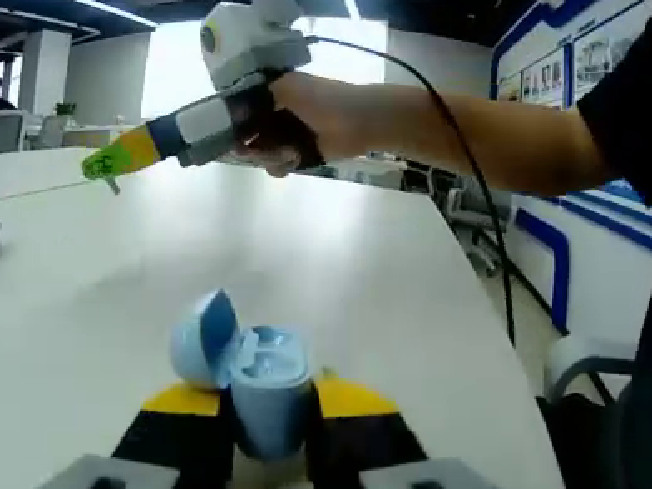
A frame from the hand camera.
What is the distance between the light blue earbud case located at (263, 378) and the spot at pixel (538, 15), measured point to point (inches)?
143.3 inches
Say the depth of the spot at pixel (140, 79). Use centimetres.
473.6 centimetres
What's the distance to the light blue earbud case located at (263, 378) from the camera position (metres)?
0.092 metres
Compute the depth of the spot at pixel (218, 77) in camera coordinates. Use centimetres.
24.1 centimetres
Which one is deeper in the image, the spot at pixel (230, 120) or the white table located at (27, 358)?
The spot at pixel (230, 120)
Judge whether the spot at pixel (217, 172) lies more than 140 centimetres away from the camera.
No
